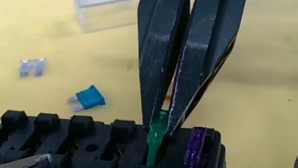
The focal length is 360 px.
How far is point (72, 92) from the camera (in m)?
0.229
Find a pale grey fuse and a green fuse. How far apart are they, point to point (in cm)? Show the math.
Pale grey fuse: at (33, 66), depth ≈ 25.9 cm
Green fuse: at (157, 135), depth ≈ 12.2 cm
Gap in the image plane ≈ 9.7 cm
Depth gap = 25.9 - 12.2 = 13.7 cm
Distance = √(gap in the image plane² + depth gap²) = √(9.7² + 13.7²) = 16.8 cm
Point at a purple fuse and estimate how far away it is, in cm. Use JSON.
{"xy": [194, 149], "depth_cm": 11.8}
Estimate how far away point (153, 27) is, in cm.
12.0
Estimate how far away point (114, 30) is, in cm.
30.7
